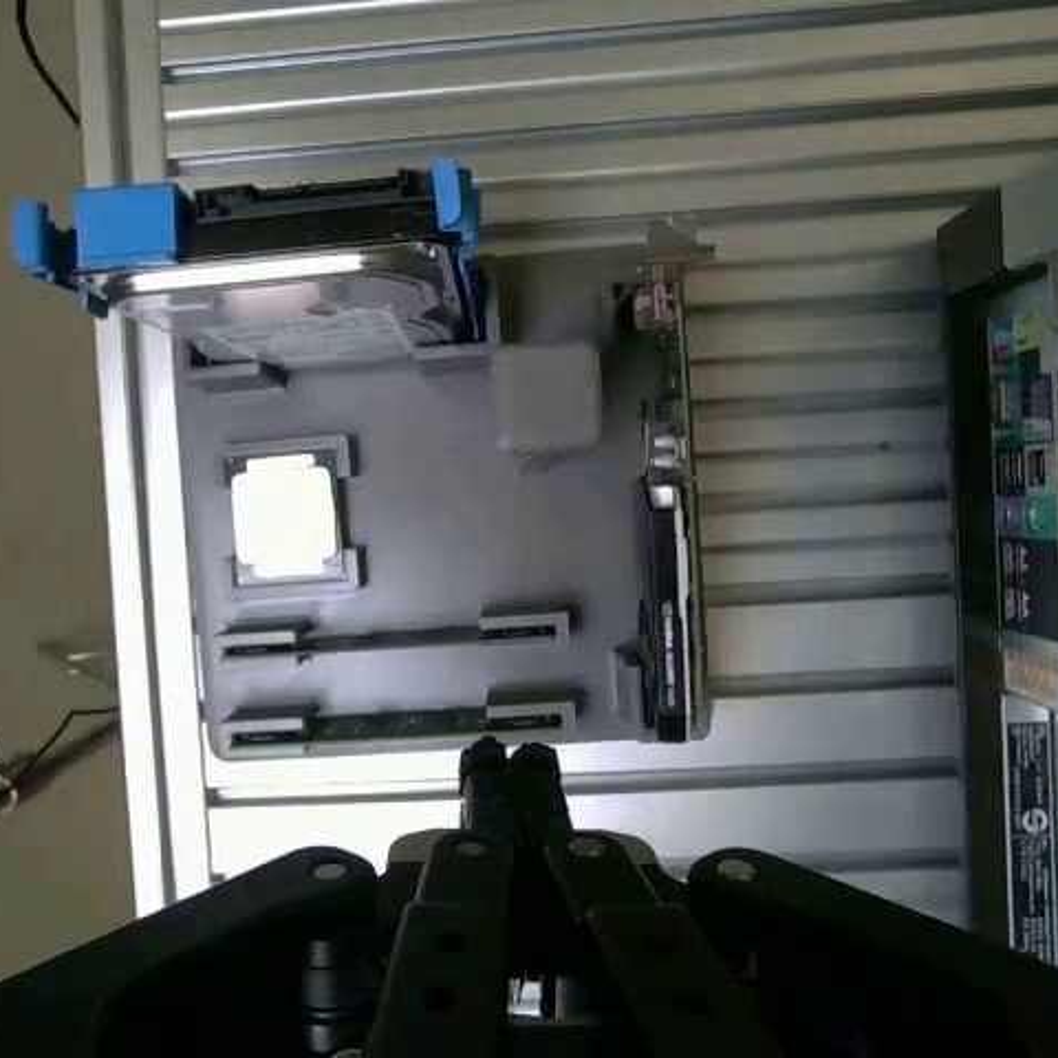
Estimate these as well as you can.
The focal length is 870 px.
**Exceeds 0.068 m in width: the square silver processor located at (289, 527)? Reply YES or NO.**
NO

**how long is the square silver processor located at (289, 527)
In m, please.**
0.063

**Depth estimate for the square silver processor located at (289, 527), please. In m, please.**
0.354

